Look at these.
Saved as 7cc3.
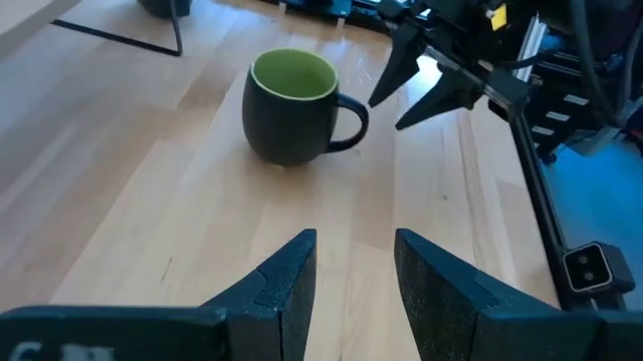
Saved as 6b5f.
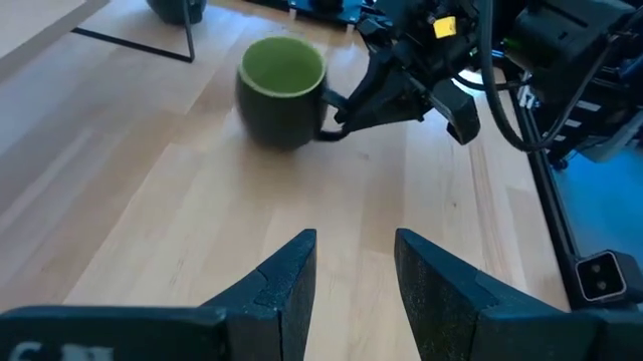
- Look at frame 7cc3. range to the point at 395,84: 35.8 cm
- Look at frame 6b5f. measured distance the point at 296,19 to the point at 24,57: 44.8 cm
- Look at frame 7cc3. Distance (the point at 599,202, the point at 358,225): 182.5 cm
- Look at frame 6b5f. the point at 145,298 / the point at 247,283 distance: 25.9 cm
